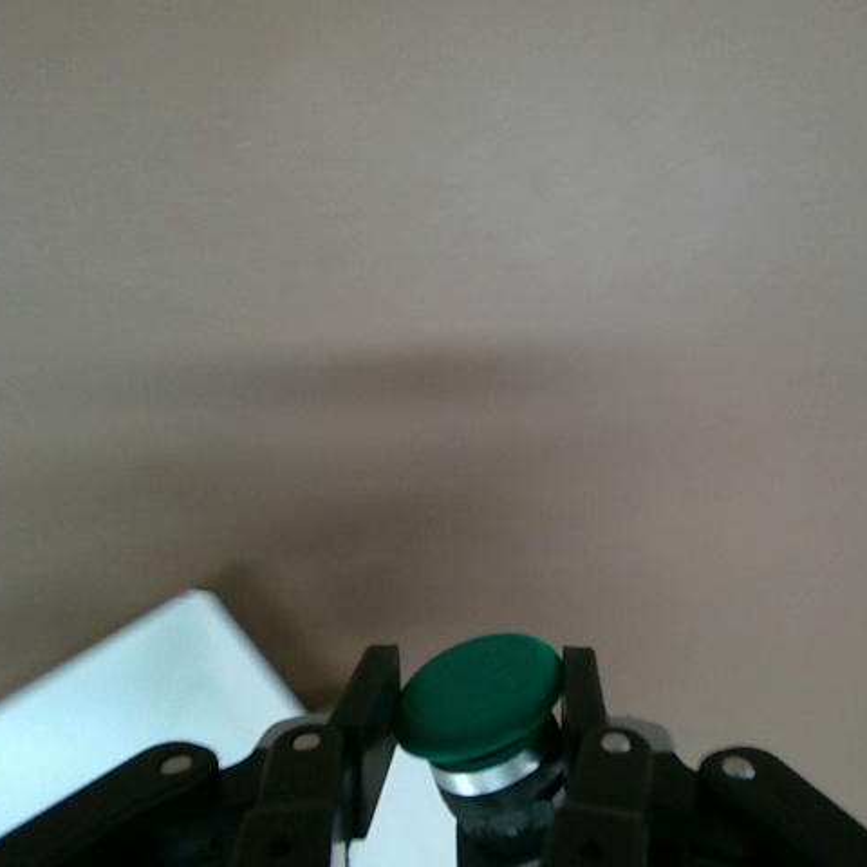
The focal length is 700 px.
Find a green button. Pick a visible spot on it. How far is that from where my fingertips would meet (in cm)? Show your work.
Where the fingertips would meet: at (484, 690), depth ~ 16.4 cm
Green button: at (475, 705), depth ~ 14.6 cm
Ahead = object depth - fingertip depth = 14.6 - 16.4 = -1.8 cm
Right of the fingertips ~ -0.1 cm
Down from the fingertips ~ -0.3 cm
Straight-line distance = sqrt(ahead**2 + right**2 + down**2) = sqrt((-1.8)**2 + (-0.1)**2 + (-0.3)**2) = 1.8 cm
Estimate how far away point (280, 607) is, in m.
0.44
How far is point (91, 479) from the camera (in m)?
0.41
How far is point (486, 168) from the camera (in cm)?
38.7
